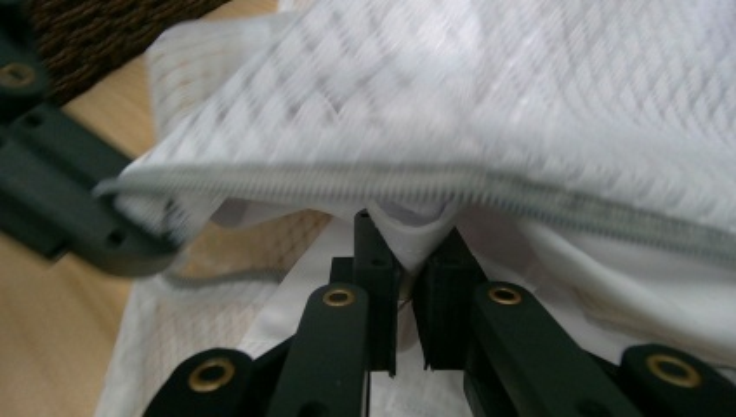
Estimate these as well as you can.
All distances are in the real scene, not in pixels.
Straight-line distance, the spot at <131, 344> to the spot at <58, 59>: 20 centimetres.
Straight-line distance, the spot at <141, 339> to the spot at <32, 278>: 8 centimetres.
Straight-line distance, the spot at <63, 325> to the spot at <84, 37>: 19 centimetres.
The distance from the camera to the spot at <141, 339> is 16 centimetres.
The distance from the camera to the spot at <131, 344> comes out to 16 centimetres.
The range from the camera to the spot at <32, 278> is 19 centimetres.
